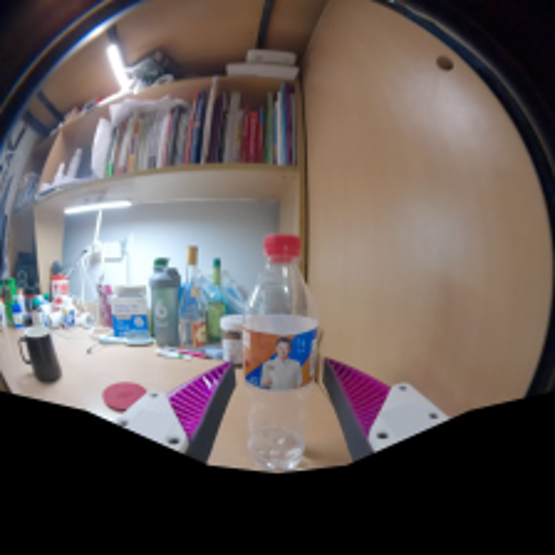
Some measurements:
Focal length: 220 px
Tell me the distance from the camera to the surface at (241, 362).
Approximately 472 mm.
What is the depth value of the surface at (132, 360)?
Approximately 411 mm.
Distance of the red lid-like disc seen at (122, 395) from the lens?
Approximately 254 mm.
